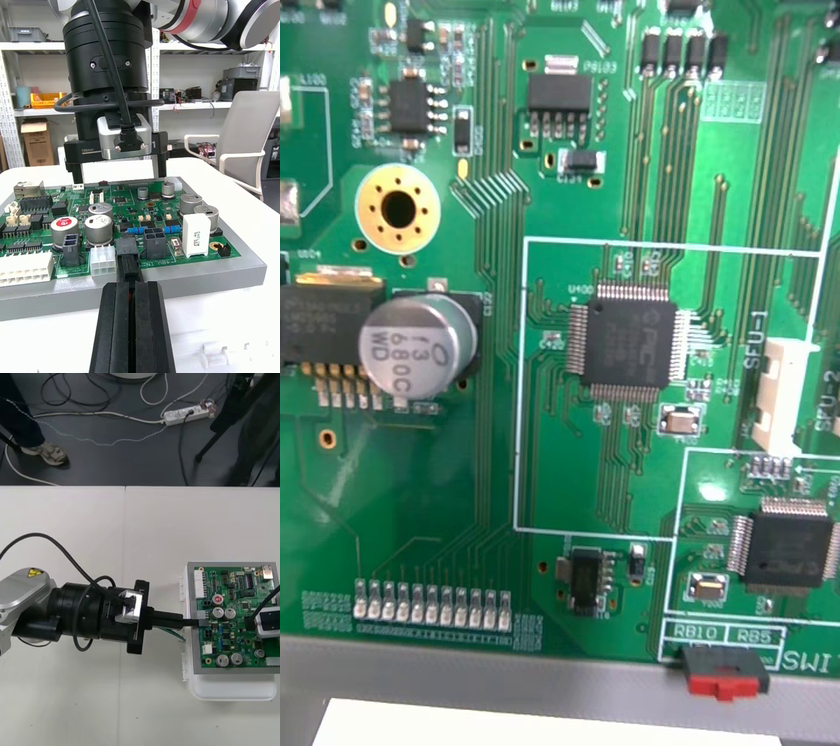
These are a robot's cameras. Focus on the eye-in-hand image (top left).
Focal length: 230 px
Give me the width of the white header at (103, 261), please. (in cm)
Somewhere near 1.5 cm.
